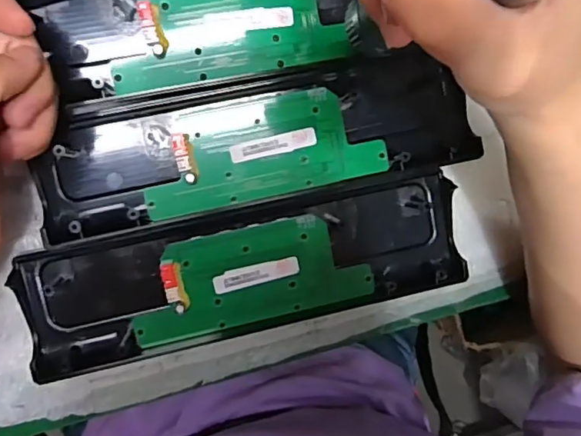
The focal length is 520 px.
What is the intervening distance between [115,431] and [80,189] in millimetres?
230

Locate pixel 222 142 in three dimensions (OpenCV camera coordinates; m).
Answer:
(-0.038, -0.042, 0.290)

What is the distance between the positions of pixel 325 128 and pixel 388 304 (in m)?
0.114

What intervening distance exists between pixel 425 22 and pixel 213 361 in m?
0.241

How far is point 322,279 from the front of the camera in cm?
30.2

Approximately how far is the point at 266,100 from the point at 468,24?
0.572ft

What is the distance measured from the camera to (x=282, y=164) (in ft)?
0.973

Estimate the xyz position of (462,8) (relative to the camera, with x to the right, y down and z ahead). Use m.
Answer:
(0.043, -0.052, 0.130)

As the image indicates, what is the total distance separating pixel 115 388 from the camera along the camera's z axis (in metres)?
0.307

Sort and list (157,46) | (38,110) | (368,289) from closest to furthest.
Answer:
(38,110), (157,46), (368,289)

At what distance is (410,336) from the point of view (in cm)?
57.7

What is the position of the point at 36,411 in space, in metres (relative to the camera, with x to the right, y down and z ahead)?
(-0.145, 0.111, 0.300)

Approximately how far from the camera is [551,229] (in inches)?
9.80

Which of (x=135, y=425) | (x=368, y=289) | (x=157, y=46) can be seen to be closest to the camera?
(x=157, y=46)

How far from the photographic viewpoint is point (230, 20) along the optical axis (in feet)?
0.939

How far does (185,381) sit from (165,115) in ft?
0.513

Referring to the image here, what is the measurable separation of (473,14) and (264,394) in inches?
12.94

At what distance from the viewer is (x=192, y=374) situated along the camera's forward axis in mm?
312

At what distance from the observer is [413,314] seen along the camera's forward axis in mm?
331

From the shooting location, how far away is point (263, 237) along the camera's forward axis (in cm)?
29.6

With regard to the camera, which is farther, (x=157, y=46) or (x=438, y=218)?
(x=438, y=218)

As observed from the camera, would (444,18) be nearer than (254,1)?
Yes
